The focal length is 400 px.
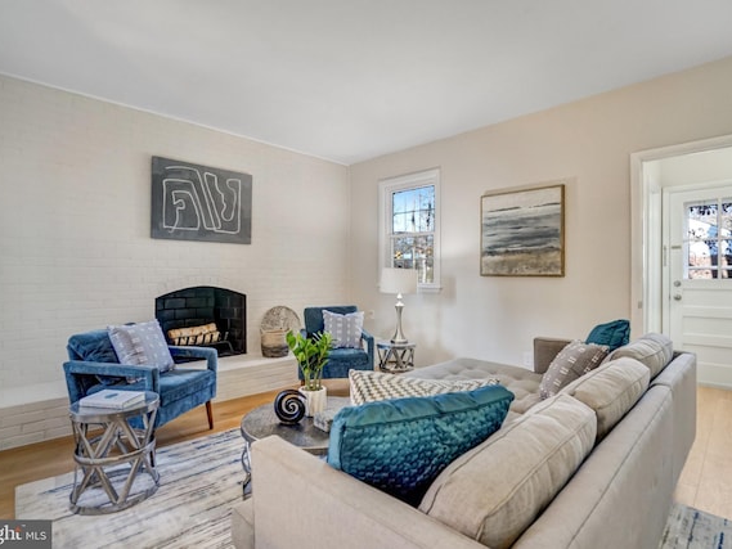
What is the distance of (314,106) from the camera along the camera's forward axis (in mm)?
3436

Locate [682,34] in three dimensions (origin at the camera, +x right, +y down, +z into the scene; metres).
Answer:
(1.88, -1.43, 2.35)

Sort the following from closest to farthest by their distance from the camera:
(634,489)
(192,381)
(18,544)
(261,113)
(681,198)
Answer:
(634,489) → (18,544) → (192,381) → (261,113) → (681,198)

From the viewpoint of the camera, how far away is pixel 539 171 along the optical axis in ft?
11.5

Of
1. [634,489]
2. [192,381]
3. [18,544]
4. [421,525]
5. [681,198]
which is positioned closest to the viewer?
[421,525]

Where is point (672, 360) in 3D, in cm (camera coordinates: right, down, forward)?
(162, 46, 209)

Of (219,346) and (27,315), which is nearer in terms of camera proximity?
(27,315)

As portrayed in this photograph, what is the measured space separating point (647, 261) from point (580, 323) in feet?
3.92

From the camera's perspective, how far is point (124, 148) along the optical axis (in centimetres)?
347

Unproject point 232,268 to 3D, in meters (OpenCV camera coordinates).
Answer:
(-1.37, -0.07, 4.16)

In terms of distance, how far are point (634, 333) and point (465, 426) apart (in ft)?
8.98

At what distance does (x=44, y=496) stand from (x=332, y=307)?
257cm

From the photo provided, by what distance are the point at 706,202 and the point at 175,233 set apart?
5.34 meters

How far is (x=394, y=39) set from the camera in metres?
2.44

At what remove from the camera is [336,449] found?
92cm

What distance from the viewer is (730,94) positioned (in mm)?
2606

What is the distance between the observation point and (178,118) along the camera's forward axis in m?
3.75

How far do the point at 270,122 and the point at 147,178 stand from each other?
3.97ft

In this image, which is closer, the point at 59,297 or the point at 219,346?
the point at 59,297

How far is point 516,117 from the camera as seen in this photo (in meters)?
3.62

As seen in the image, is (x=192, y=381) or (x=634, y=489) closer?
(x=634, y=489)

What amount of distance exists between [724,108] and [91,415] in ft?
13.8

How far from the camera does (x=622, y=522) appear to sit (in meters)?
0.89
